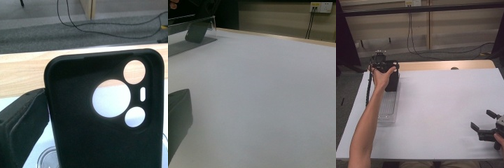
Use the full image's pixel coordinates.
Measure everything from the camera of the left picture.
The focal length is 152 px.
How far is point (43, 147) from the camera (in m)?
0.174
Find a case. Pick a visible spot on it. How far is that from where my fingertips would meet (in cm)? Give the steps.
Where the fingertips would meet: at (116, 93), depth ≈ 11.4 cm
Case: at (87, 139), depth ≈ 9.7 cm
Forward = object depth - fingertip depth = 9.7 - 11.4 = -1.7 cm
Right of the fingertips ≈ -1.9 cm
Down from the fingertips ≈ 2.8 cm
Distance = √(forward² + right² + down²) = √((-1.7)² + (-1.9)² + 2.8²) = 3.8 cm
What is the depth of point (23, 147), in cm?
6.7
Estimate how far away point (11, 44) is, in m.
1.172
